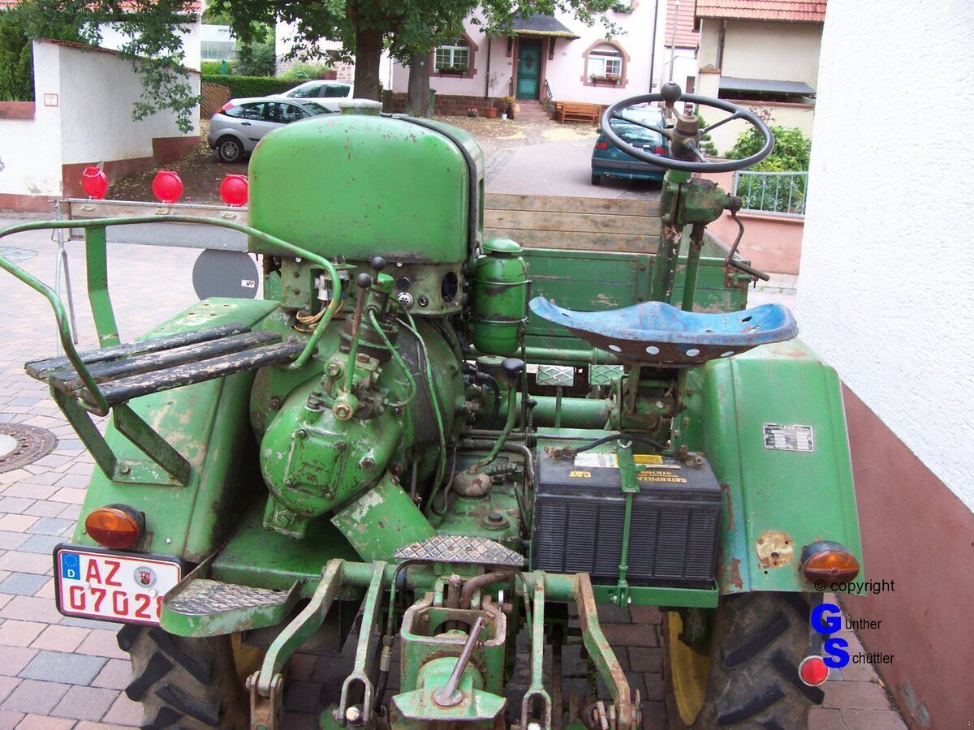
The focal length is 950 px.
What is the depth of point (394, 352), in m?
1.978
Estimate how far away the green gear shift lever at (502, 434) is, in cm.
203.0
